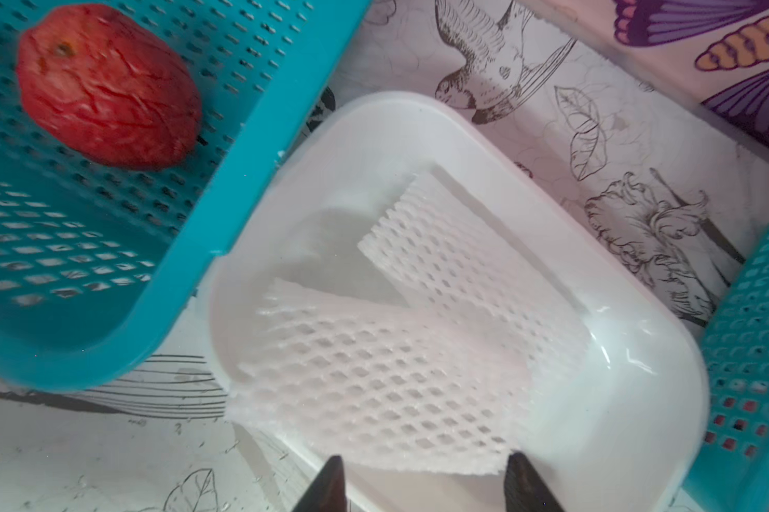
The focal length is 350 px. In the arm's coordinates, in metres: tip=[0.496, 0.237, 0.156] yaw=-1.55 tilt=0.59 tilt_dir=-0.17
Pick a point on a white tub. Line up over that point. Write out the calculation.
White tub: at (654, 392)
Where the gripper would land: (408, 411)
Offset right in the image ≈ 0.142 m
Offset up in the image ≈ 0.004 m
Image right, in the arm's axes = (cos(yaw), sin(yaw)) = (cos(-1.55), sin(-1.55)) = (0.021, -1.000)
Image up, in the arm's axes = (-sin(yaw), cos(yaw)) = (1.000, 0.021)
Move = offset right × image right + offset up × image up = 0.142 × (0.021, -1.000) + 0.004 × (1.000, 0.021) = (0.007, -0.142) m
Goal = tip + move = (0.496, 0.237) + (0.007, -0.142) = (0.503, 0.095) m
Distance to move = √(0.007² + (-0.142)²) = 0.142 m
Lined up before the move (within 0.02 m)? 0.142 ≥ 0.02, so no
